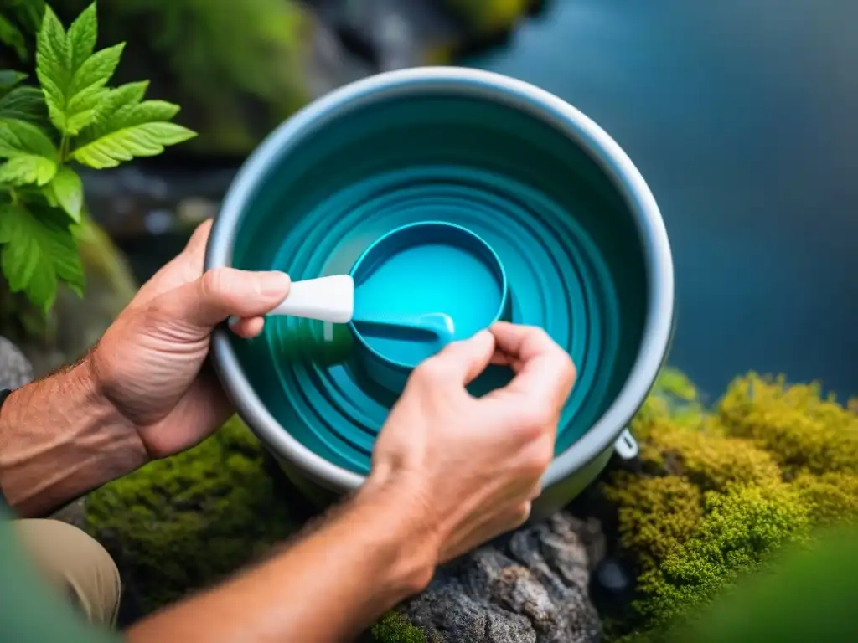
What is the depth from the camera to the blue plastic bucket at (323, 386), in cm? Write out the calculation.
Edges: (205, 267), (673, 267)
Physical size across the line of sight ≈ 27.4 cm
Size in the image = 673 - 205 = 468 px
Focal length ≈ 1400 px
Depth = focal length * physical size / size in the image = 1400 * 27.4 / 468 = 82.0 cm
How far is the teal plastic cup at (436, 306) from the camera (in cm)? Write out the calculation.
Edges: (356, 337), (487, 265)
Physical size across the line of sight ≈ 8.9 cm
Size in the image = sqrt((487 - 356)^2 + (337 - 265)^2) = 149 px
Depth = focal length * physical size / size in the image = 1400 * 8.9 / 149 = 83.6 cm
